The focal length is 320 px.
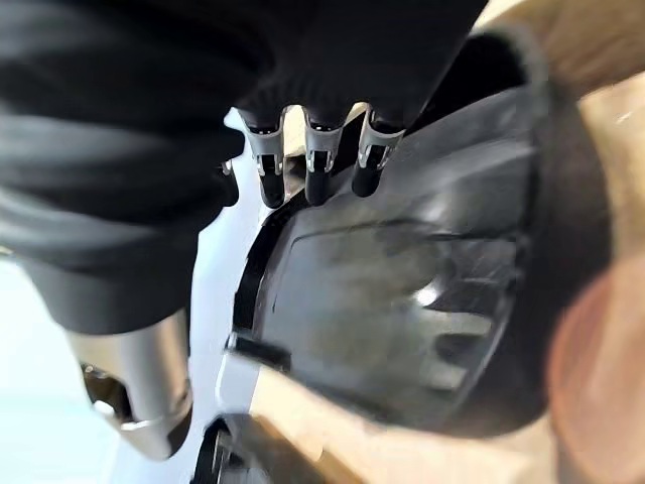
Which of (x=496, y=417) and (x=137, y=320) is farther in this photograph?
(x=496, y=417)

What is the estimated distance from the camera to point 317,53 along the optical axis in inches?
2.56

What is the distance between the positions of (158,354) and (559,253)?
0.125 m

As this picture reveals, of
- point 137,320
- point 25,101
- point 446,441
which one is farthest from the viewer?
point 446,441

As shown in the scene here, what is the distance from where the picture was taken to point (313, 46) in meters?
0.063

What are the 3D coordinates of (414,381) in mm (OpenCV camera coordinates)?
(51, 59, 151)

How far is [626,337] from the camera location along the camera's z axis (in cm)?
10.9

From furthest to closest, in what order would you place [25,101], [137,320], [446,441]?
1. [446,441]
2. [137,320]
3. [25,101]

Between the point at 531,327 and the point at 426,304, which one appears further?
the point at 426,304

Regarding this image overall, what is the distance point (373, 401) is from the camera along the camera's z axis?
16.0cm

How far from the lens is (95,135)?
0.045m

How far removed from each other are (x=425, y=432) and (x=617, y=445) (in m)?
0.064

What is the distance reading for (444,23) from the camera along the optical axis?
62 mm

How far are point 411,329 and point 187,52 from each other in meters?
0.150

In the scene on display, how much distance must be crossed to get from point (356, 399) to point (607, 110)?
172mm

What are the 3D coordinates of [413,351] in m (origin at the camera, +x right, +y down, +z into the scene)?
(0.052, 0.046, 0.156)

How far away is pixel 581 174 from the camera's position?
114 millimetres

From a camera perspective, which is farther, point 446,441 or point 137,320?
point 446,441

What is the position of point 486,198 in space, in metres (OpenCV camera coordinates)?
(0.084, -0.028, 0.150)

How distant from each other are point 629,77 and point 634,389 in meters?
0.121

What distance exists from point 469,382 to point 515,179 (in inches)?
3.55

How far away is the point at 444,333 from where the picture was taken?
14.7cm

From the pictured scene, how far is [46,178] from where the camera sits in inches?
1.80
